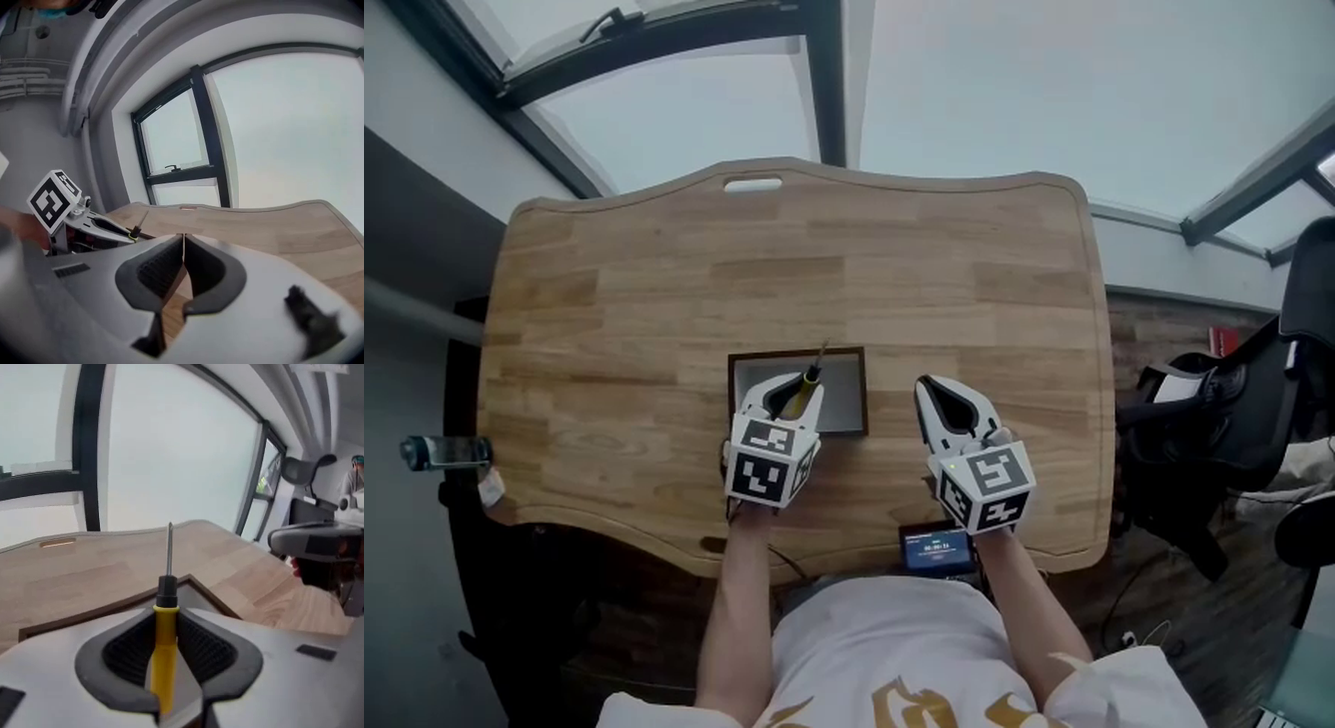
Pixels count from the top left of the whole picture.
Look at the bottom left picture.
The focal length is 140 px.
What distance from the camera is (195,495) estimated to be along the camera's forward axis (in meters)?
1.142

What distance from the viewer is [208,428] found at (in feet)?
2.911

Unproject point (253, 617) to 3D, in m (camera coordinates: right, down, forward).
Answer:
(0.145, 0.142, 0.250)

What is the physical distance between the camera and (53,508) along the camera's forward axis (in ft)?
1.754

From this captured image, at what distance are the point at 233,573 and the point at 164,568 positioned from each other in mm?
186

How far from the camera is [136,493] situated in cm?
82.2

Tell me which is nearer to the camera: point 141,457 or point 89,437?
point 89,437

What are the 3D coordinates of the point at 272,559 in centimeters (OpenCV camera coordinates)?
(34.6, 5.0, 48.9)

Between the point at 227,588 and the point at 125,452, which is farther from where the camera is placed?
the point at 125,452

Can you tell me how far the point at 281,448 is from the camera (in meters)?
1.614

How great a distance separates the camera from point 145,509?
3.019 ft

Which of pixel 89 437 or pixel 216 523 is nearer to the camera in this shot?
pixel 89 437

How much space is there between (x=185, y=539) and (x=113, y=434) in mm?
694

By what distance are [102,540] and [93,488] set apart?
1.206 ft

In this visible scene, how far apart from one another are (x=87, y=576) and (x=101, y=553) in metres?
0.094

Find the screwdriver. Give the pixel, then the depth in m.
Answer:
(163, 627), 0.099 m

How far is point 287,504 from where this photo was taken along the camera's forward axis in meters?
1.931

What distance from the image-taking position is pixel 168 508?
103.7cm
